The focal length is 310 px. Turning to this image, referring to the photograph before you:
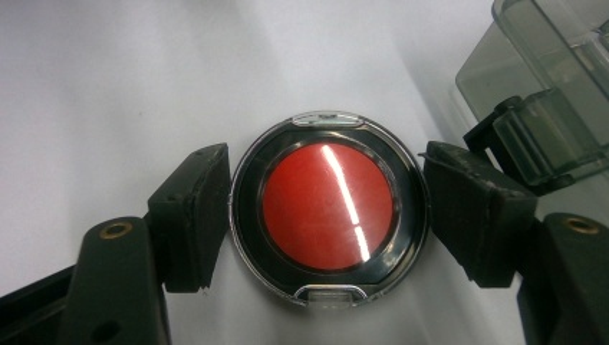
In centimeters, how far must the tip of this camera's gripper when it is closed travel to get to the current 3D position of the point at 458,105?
5.8

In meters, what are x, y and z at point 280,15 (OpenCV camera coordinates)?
(-0.009, -0.066, 0.129)

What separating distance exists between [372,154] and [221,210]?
0.160 ft

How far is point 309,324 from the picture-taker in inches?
3.54

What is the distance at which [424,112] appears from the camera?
11.3 cm

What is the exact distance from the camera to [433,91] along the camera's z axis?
116 millimetres

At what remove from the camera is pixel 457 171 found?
7.5 centimetres

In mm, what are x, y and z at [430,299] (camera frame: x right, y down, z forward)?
(38, 37, 92)

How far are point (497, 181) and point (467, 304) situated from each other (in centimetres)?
4.5

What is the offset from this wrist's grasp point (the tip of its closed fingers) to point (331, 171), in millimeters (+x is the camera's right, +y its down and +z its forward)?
(0, -9, -16)

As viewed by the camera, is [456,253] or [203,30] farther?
[203,30]

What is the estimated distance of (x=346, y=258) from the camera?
8.8 centimetres

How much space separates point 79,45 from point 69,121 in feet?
0.115

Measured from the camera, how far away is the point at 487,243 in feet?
0.212

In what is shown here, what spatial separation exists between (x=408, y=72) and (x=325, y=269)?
80 millimetres

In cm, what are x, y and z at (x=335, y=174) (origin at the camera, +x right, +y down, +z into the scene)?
(1.0, 0.0, 9.6)

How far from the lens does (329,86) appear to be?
0.116 m

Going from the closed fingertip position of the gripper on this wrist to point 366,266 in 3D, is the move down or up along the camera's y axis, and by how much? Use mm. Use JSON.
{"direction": "down", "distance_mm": 18}

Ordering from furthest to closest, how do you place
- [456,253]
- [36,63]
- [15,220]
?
[36,63] → [15,220] → [456,253]

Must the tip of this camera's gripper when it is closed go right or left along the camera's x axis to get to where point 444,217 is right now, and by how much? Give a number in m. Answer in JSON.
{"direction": "right", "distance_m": 0.028}

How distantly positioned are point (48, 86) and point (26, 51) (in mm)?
21

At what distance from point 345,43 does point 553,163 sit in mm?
82

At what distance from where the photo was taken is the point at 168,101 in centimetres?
11.5

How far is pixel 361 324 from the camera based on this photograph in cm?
9.0

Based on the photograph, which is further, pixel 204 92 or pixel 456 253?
pixel 204 92

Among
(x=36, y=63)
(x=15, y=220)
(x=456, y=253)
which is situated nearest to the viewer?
(x=456, y=253)
